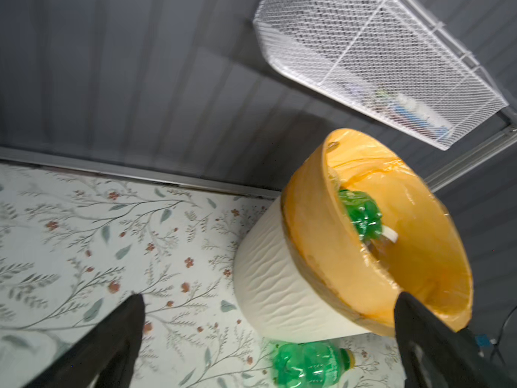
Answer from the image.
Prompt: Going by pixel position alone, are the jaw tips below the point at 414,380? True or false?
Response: False

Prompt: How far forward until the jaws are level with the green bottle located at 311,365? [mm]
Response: Approx. 165 millimeters

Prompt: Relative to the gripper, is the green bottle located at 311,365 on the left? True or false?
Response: False

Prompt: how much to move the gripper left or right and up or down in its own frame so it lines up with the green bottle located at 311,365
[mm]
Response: 73 millimeters right / 366 millimeters down

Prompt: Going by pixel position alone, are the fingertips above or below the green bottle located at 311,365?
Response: Above

